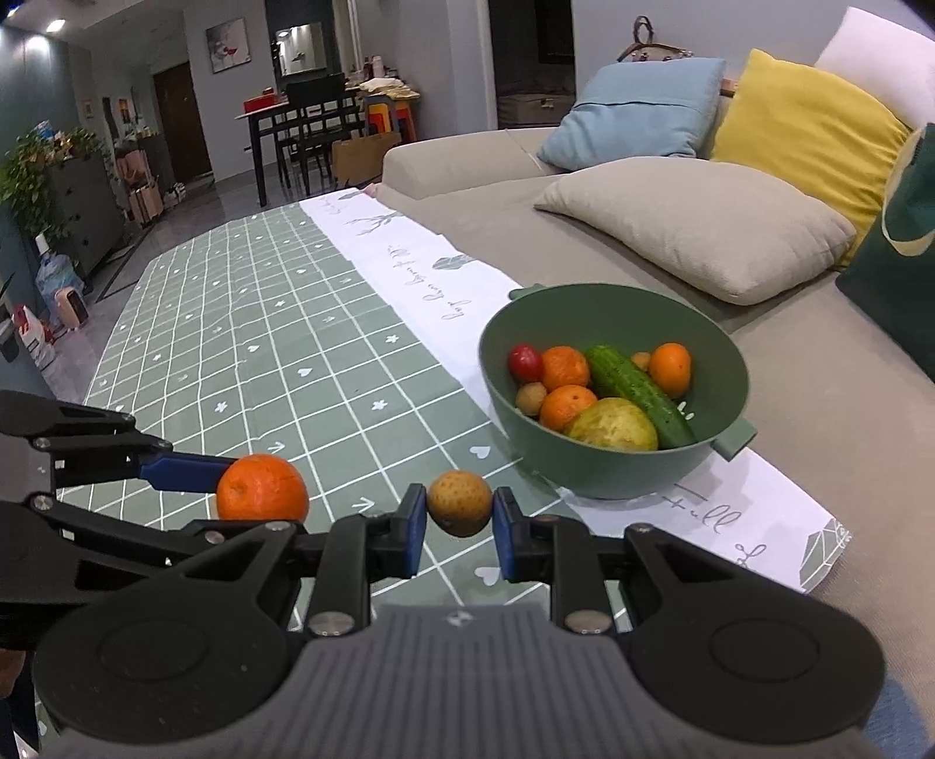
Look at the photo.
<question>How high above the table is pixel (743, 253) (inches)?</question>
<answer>It's 2.9 in up.</answer>
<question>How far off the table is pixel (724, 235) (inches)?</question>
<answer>Its height is 3.2 in.</answer>
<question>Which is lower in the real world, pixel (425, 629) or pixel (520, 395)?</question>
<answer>It's pixel (520, 395).</answer>
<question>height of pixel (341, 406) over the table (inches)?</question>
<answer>It's 0.0 in up.</answer>
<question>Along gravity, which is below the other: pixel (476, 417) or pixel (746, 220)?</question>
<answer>It's pixel (476, 417).</answer>
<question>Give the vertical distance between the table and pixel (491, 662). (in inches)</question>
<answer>Its height is 7.6 in.</answer>
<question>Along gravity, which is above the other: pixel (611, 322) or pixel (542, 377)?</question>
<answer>Pixel (611, 322) is higher.</answer>
